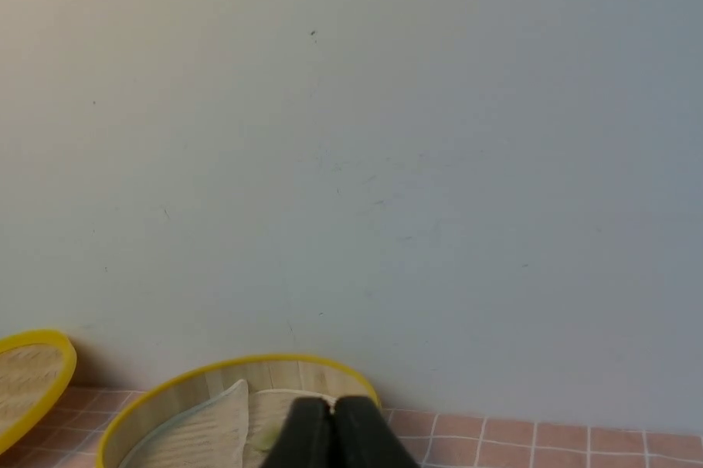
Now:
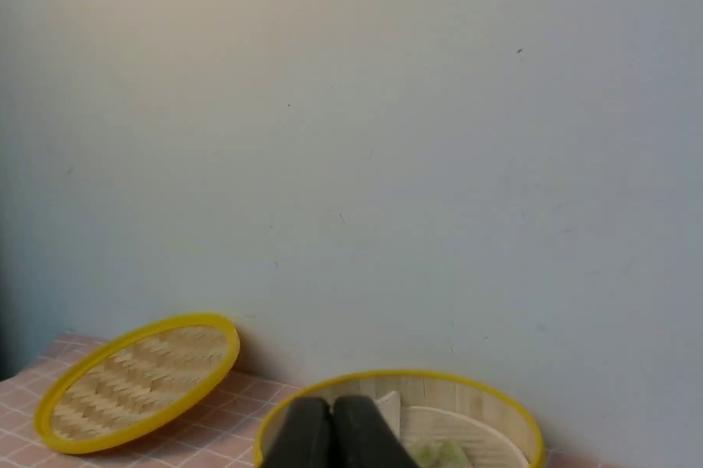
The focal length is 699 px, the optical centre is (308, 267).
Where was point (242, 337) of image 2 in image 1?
[79, 349]
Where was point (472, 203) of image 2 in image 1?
[288, 185]
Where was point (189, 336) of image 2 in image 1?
[22, 357]
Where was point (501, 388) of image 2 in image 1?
[341, 359]
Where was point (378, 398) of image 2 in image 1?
[226, 389]
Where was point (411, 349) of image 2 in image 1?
[252, 335]
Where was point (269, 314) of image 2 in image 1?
[106, 321]
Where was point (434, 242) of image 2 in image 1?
[259, 227]
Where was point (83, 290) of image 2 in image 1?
out of view
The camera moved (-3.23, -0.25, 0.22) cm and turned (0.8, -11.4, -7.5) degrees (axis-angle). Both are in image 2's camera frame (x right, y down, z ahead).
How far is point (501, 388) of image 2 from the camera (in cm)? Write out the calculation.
In image 1: (341, 359)
Lens distortion: small
With the camera's turn undone = (341, 359) rotated by (-0.8, 11.4, 7.5) degrees = (470, 385)
Parallax in x = 470 - 501 = -31 px
Pixels from centre = 470 - 308 = 162 px
Depth = (focal length * move right - pixels from centre * move ahead) / parallax = (699 * (-3.23) - 162 * 0.22) / (-31) = (-2257.77 - 35.64) / (-31) = -2293.41 / (-31) = 74.0 cm
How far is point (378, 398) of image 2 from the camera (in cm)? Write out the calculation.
In image 1: (226, 389)
Lens distortion: small
With the camera's turn undone = (226, 389) rotated by (-0.8, 11.4, 7.5) degrees = (349, 396)
Parallax in x = 349 - 378 = -29 px
Pixels from centre = 349 - 308 = 41 px
Depth = (focal length * move right - pixels from centre * move ahead) / parallax = (699 * (-3.23) - 41 * 0.22) / (-29) = (-2257.77 - 9.02) / (-29) = -2266.79 / (-29) = 78.2 cm
